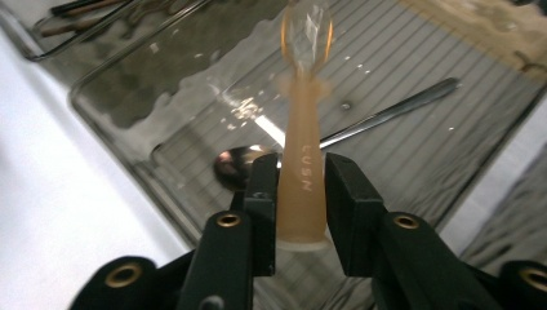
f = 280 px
Prompt: camera to the spot at pixel <98, 85> distance pls
Tell me briefly.
Response: Somewhere near 13.9 centimeters.

Prompt: camera to the spot at pixel <109, 91> distance pls
Tell me briefly.
Response: Somewhere near 14.5 centimeters.

Prompt: camera to the spot at pixel <186, 93> distance pls
Tell me briefly.
Response: Somewhere near 19.8 centimeters.

Prompt: camera to the spot at pixel <520, 162> distance pls
Tell me briefly.
Response: Somewhere near 18.1 centimeters.

Prompt: camera to the spot at pixel <528, 27> distance pls
Tell me briefly.
Response: Somewhere near 19.6 centimeters.

Prompt: camera to the spot at pixel <253, 129> distance pls
Tell me briefly.
Response: Somewhere near 20.1 centimeters.

Prompt: Tell me the distance from the viewpoint to the spot at pixel <312, 289>. Tell me briefly.
Response: Looks like 15.9 centimeters.

